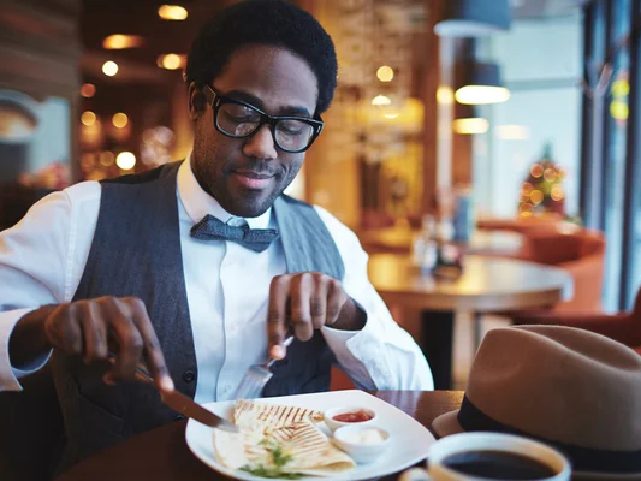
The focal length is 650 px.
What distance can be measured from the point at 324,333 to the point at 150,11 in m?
6.00

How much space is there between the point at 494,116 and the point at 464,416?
10728 millimetres

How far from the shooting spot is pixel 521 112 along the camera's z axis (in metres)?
10.9

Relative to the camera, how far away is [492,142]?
1122 cm

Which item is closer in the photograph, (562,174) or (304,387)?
(304,387)

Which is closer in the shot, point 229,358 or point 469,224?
point 229,358

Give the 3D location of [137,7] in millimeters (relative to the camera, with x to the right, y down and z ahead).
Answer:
(-1862, -2370, 6583)

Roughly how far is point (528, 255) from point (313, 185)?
8.09 feet

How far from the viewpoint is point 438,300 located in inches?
105

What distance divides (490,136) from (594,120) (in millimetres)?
2234

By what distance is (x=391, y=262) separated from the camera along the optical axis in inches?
141

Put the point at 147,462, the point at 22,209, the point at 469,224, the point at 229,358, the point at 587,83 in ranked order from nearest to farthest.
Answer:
the point at 147,462 < the point at 229,358 < the point at 22,209 < the point at 469,224 < the point at 587,83

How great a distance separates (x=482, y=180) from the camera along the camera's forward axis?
1117cm

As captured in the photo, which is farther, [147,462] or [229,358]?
[229,358]

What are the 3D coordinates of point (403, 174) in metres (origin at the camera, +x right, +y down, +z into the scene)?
(0.93, -0.73, 7.25)

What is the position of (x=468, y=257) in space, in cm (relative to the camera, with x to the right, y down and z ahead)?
(88, 10, 385)

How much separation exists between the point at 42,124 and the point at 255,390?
15.0ft

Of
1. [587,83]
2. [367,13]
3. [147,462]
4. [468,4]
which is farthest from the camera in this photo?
[587,83]

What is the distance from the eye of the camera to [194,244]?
4.81 feet

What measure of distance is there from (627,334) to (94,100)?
418 inches

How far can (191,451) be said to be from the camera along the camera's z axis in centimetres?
96

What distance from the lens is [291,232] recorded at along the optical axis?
1605 mm

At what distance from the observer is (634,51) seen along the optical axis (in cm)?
618
